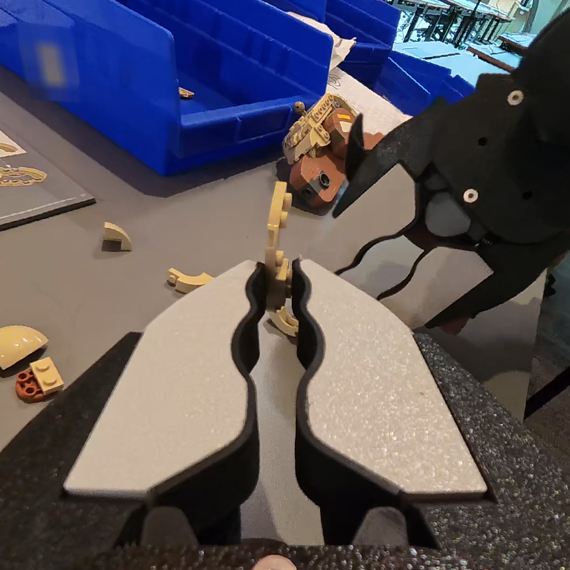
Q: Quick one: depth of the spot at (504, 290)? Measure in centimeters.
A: 19.3
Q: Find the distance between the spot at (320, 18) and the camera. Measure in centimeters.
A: 56.8
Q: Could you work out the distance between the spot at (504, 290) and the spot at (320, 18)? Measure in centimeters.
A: 52.0
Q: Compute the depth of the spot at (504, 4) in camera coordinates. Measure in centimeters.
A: 485.1
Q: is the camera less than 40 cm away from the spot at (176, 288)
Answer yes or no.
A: yes
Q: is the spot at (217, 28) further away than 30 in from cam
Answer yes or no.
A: no
